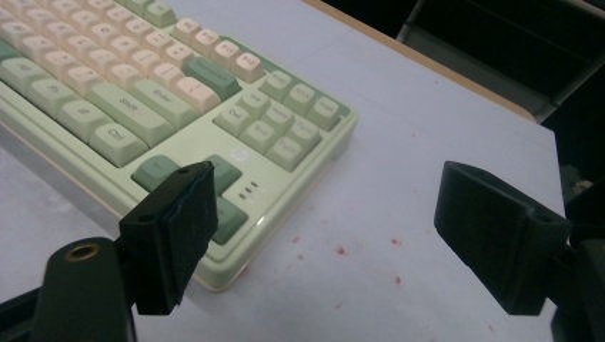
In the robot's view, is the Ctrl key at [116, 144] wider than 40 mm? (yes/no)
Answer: no
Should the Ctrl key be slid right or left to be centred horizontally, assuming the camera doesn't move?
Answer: right
